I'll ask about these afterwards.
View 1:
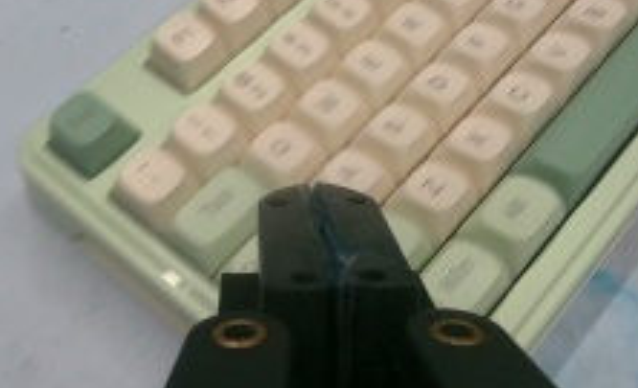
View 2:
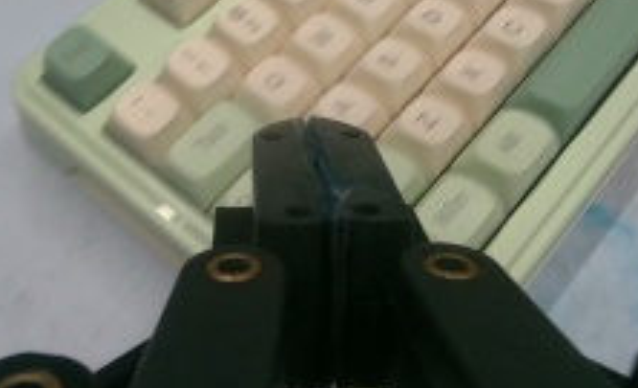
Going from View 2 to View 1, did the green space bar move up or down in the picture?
Down
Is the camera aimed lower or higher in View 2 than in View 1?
Lower
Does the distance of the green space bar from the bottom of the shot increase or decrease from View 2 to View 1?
Decrease
